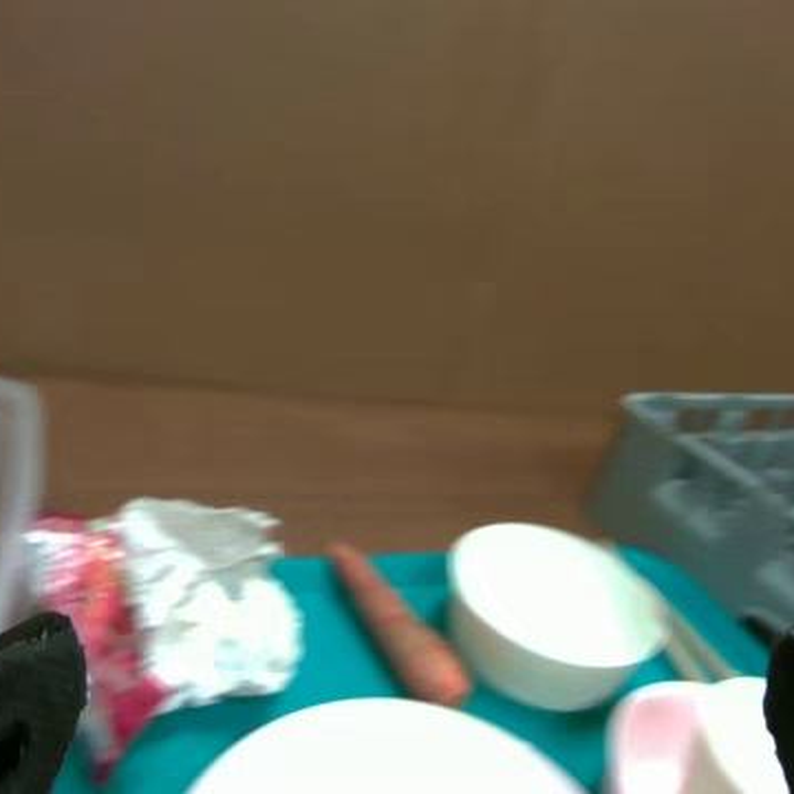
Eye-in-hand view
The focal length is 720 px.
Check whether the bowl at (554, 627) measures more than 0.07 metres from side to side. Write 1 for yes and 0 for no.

1

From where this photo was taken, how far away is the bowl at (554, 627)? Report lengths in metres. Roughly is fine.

roughly 0.41 metres

